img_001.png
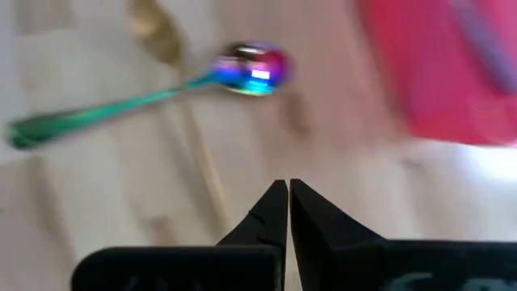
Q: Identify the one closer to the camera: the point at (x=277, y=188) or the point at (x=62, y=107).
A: The point at (x=277, y=188).
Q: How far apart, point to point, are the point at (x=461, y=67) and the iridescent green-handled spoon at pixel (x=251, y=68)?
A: About 4.5 inches.
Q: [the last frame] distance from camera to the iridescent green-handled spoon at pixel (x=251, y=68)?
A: About 6.3 inches.
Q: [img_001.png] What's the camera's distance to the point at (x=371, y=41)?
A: About 7.5 inches.
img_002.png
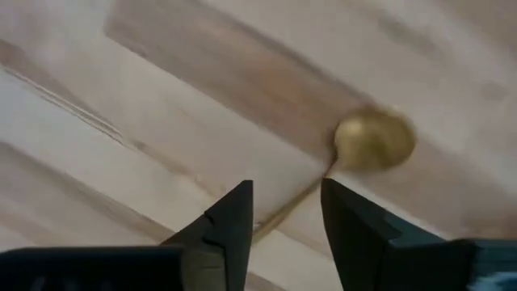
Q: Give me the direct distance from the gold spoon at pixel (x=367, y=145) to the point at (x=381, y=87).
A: About 1.3 inches.
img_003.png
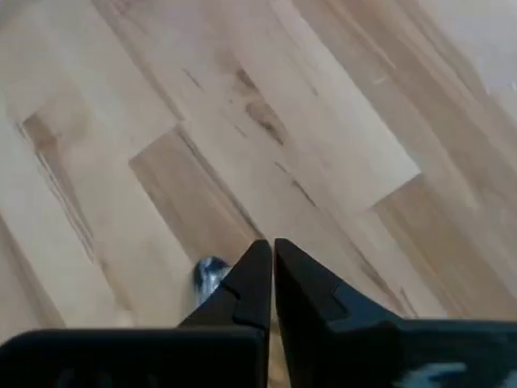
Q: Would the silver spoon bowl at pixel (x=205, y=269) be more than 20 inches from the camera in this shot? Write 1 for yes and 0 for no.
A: 0
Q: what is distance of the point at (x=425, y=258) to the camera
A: About 7.3 inches.
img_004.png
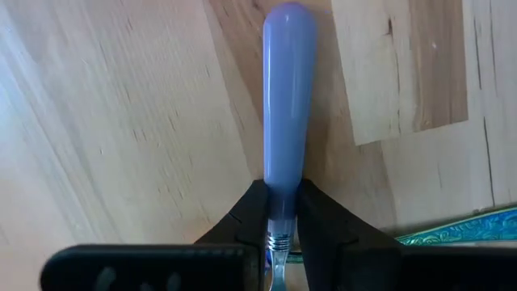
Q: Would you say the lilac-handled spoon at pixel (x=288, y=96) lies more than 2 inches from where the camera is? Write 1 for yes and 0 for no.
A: 1
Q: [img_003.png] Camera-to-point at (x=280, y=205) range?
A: About 7.6 inches.
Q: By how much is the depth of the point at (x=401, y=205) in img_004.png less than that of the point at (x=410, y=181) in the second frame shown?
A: 2.1 inches.
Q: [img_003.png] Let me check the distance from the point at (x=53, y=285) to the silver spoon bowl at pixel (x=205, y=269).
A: About 3.8 inches.
